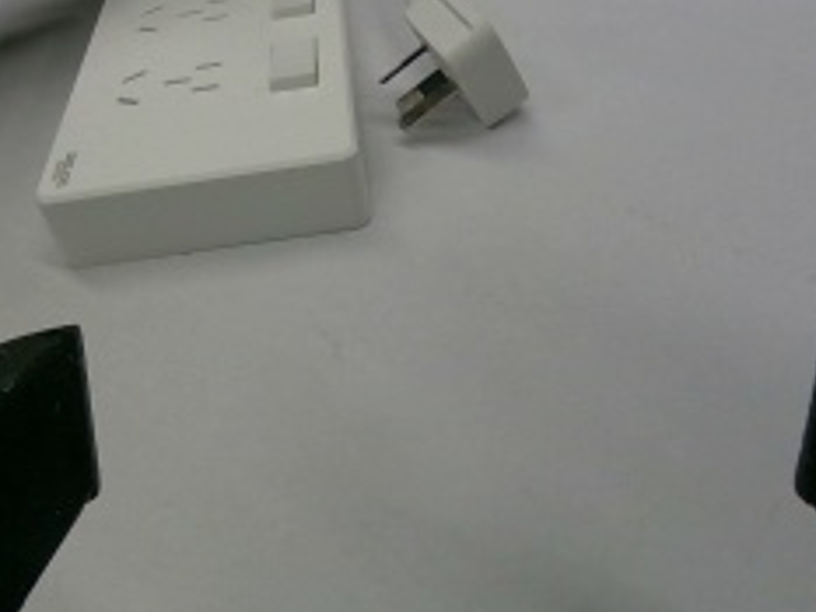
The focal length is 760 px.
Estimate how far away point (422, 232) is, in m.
0.203
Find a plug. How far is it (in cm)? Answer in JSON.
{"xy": [478, 75], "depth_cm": 21.3}
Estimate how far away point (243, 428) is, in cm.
16.7
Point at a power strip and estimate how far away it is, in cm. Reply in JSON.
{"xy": [204, 159], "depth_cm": 19.6}
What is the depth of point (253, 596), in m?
0.141
